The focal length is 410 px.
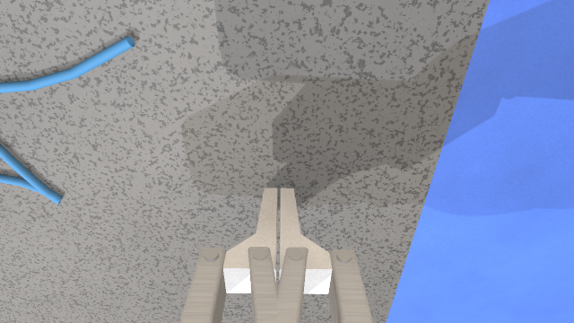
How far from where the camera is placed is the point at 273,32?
0.373 feet

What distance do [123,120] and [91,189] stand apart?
0.040 metres

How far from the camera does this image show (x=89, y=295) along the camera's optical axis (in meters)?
0.213

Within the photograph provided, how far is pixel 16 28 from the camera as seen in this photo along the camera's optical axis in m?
0.115

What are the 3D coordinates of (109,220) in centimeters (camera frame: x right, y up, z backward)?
(-7.4, -2.5, -17.1)

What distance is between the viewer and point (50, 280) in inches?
8.02

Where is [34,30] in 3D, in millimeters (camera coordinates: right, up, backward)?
(-71, 37, -116)

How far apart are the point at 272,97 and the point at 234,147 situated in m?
0.025

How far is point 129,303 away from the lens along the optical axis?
0.217 m

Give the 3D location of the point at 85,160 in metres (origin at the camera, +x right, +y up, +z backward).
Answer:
(-0.073, 0.000, -0.148)

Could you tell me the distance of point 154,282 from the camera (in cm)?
20.2

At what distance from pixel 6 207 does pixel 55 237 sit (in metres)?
0.023

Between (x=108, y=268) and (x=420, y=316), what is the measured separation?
160mm

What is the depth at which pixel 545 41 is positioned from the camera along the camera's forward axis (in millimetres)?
113

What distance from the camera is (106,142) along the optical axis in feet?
0.467

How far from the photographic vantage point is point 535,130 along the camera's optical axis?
13.3cm
